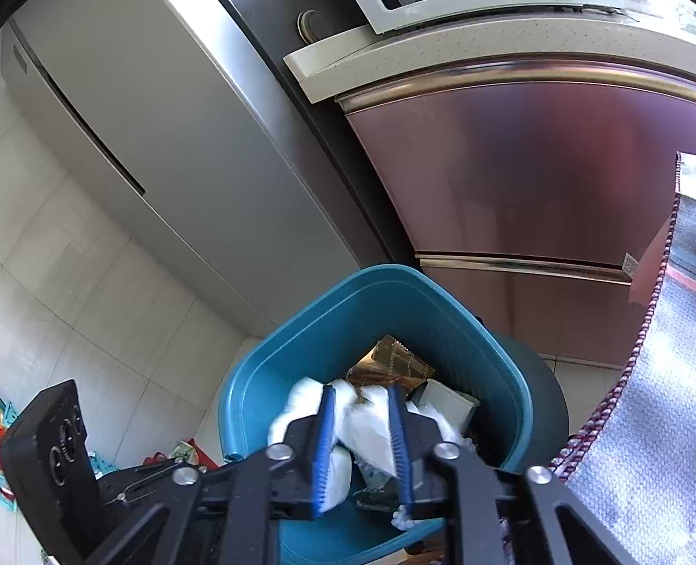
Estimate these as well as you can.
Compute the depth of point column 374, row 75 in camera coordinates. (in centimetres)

Approximately 32.4 cm.

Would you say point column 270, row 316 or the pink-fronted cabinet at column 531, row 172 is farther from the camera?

That's point column 270, row 316.

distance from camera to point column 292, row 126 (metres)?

0.393 m or so.

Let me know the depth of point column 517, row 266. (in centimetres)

That's 47.7 cm.

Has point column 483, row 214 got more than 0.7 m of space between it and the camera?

No

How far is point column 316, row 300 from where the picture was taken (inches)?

About 10.1 in from the camera.

